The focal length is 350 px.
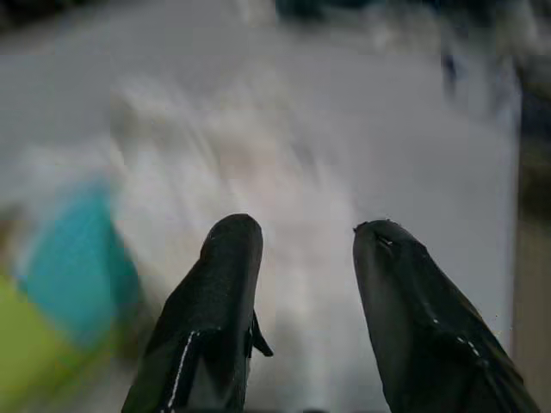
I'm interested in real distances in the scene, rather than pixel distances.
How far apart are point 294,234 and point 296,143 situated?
8.9cm

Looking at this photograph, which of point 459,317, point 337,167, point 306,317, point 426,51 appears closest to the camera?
point 459,317

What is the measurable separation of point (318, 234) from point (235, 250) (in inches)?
5.41

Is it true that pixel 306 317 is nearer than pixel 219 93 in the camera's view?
Yes

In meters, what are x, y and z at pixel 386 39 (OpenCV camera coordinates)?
(0.120, -0.187, 0.374)

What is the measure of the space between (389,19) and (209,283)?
0.435 metres

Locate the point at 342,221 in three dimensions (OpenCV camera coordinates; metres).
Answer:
(0.041, 0.007, 0.215)

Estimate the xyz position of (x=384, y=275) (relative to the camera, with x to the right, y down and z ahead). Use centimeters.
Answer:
(2.3, 1.4, 7.5)

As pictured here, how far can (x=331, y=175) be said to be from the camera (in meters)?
0.244

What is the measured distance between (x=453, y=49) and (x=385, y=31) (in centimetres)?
8.0

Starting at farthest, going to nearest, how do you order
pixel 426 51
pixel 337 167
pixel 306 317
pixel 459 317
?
pixel 426 51 > pixel 337 167 > pixel 306 317 > pixel 459 317

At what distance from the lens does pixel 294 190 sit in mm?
237

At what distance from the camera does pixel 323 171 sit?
247 millimetres

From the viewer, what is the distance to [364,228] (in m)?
0.093

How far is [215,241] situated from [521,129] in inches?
10.95

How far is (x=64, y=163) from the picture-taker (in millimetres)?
287

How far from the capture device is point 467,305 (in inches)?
2.54

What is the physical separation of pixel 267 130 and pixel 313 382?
0.193m

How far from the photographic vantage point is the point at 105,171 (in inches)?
10.67

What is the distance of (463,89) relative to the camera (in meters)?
0.299

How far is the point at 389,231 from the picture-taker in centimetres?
8.5

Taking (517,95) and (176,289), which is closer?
(176,289)

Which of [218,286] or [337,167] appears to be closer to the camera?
[218,286]
